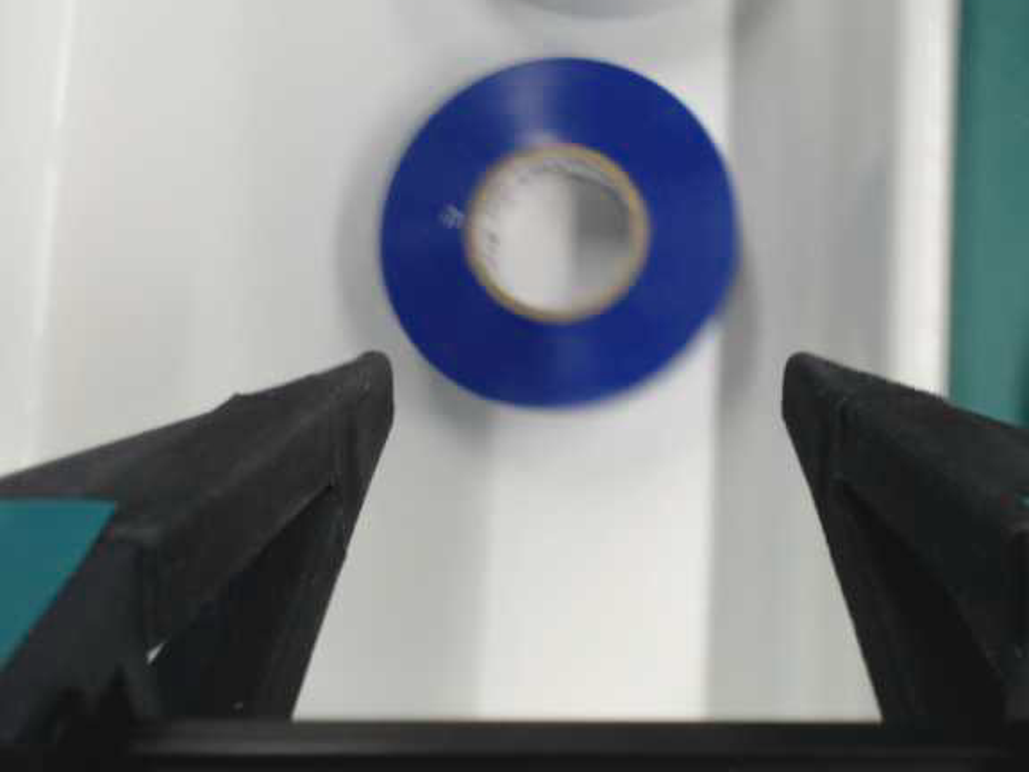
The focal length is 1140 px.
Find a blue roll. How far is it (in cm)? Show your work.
Position in the image: (510, 352)
Opposite edges: (396, 312), (717, 151)
Size in pixels = √((717 − 396)² + (312 − 151)²) = 359 px
Actual size ≈ 7.3 cm
Distance = focal length × actual size / size in pixels = 1140 × 7.3 / 359 = 23.2 cm
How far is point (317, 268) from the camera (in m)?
0.258
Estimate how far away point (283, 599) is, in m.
0.133
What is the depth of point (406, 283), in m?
0.235
